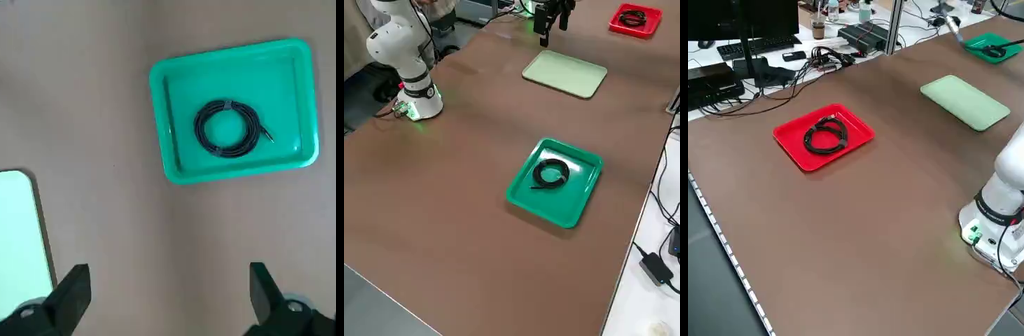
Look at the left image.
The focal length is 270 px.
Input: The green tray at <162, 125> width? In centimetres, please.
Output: 33.9 cm
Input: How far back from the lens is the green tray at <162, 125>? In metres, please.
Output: 0.583 m
